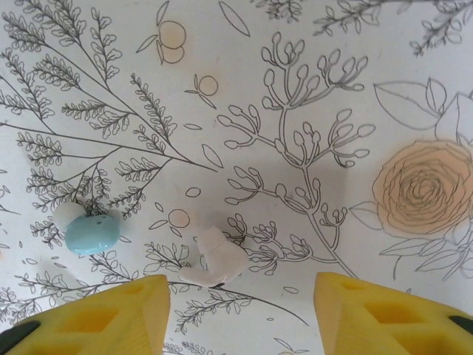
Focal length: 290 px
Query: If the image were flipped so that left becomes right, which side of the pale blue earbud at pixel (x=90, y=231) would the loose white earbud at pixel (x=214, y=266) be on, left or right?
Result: Left.
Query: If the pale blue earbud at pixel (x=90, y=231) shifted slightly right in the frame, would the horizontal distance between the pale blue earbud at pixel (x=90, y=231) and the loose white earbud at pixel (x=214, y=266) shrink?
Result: Yes.
